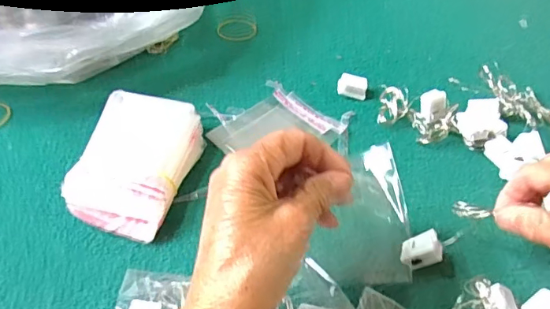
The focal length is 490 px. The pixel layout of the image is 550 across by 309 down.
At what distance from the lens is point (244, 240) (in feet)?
0.778

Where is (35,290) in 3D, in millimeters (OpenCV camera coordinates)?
(-165, 93, 336)

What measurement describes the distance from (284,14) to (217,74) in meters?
0.126

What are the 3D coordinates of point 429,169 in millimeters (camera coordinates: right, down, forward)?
(131, 12, 416)

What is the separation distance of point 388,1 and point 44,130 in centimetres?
41.5

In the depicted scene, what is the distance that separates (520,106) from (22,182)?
43.1 centimetres

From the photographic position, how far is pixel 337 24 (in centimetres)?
56.2

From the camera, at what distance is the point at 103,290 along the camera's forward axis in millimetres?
337

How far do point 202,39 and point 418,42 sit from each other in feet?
0.788

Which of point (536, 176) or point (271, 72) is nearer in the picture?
point (536, 176)

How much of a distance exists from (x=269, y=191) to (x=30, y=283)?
0.199 m

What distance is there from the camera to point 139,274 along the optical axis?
13.42 inches

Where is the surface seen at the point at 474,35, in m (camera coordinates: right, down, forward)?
(0.226, -0.134, 0.554)

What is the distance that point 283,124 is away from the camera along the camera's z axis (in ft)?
1.481

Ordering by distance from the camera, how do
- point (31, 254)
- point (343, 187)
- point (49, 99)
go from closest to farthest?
point (343, 187) < point (31, 254) < point (49, 99)

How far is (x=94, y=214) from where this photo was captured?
1.193ft

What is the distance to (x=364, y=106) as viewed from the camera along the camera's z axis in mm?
468

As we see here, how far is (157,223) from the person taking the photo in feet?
1.185

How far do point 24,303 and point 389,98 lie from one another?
33.9 cm

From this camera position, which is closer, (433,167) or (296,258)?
(296,258)

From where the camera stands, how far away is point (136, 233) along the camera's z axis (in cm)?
35.8

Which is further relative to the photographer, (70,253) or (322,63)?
(322,63)

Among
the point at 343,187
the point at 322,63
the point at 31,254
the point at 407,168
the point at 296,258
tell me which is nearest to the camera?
the point at 296,258
